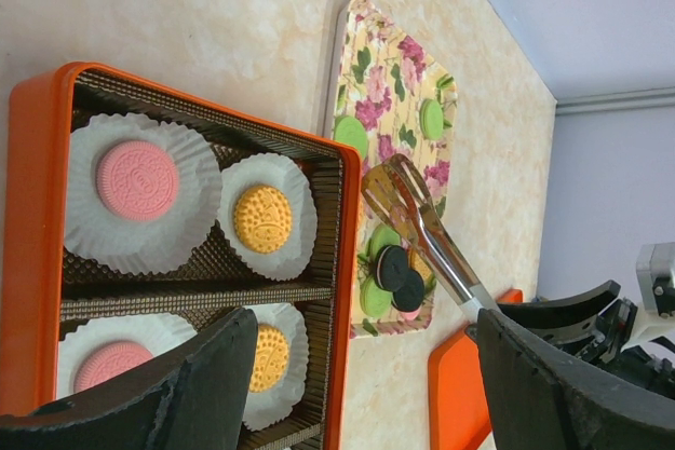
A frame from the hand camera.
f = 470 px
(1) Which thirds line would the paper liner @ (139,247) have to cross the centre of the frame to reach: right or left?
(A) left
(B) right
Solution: B
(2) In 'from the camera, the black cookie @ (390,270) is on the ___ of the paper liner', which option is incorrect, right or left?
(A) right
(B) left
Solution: B
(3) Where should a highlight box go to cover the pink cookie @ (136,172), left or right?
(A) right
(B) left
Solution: B
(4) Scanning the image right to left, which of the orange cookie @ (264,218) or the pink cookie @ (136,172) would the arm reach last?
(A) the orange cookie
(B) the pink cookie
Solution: B
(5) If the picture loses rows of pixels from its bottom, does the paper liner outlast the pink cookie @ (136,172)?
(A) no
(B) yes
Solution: A
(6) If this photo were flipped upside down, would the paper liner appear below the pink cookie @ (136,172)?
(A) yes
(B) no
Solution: B
